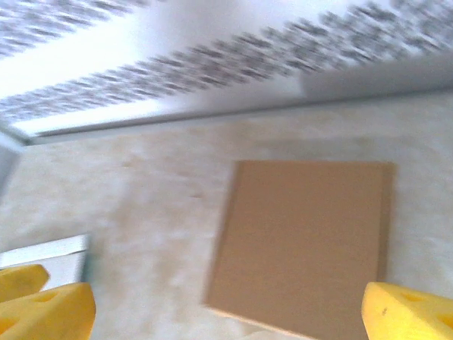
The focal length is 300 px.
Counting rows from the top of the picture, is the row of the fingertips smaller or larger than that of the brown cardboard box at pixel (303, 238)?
larger
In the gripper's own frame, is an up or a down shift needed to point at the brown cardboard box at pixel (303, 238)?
down
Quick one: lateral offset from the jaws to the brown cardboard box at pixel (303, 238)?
6.7 cm to the right
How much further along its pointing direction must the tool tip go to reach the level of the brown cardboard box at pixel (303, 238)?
14.5 cm
